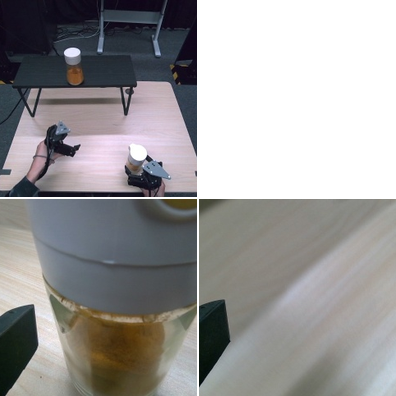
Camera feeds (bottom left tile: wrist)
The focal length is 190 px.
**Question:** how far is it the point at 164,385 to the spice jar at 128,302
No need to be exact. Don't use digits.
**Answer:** Four inches

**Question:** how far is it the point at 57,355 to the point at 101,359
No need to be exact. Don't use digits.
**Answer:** Four inches

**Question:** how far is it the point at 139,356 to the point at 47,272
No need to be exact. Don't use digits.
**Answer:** Two inches

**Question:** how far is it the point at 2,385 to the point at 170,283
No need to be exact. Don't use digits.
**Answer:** Three inches

